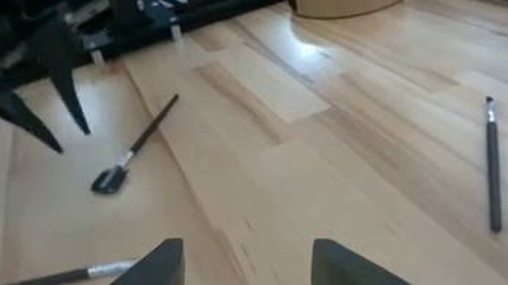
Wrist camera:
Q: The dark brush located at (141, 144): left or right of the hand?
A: Left
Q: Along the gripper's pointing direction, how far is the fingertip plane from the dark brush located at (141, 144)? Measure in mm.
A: 294 mm
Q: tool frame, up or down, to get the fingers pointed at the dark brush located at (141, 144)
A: Down
